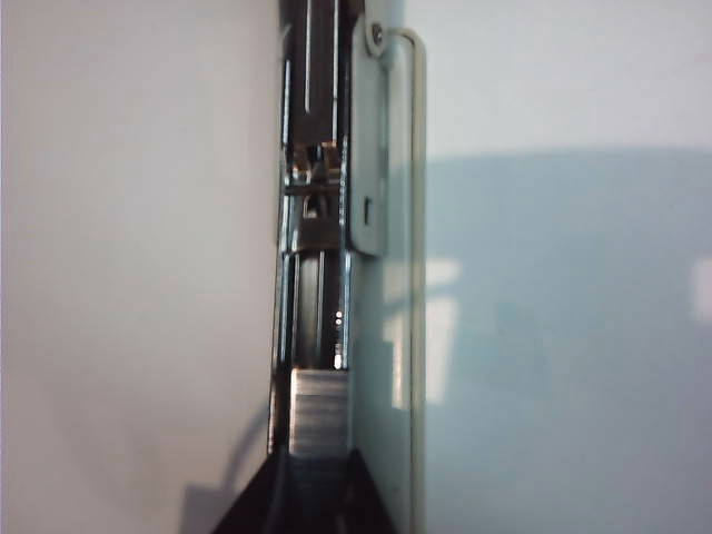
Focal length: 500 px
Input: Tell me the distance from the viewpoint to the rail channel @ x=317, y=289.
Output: 10.6 centimetres
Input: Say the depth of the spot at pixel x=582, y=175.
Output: 11.9 centimetres
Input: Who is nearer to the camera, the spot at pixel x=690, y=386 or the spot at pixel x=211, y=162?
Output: the spot at pixel x=690, y=386
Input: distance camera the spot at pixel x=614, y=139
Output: 11.8 centimetres
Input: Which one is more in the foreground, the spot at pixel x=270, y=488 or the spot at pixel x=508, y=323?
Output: the spot at pixel x=270, y=488
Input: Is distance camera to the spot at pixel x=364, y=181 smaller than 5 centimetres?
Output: no
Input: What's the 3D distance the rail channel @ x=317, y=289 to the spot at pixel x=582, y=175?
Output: 6.8 centimetres
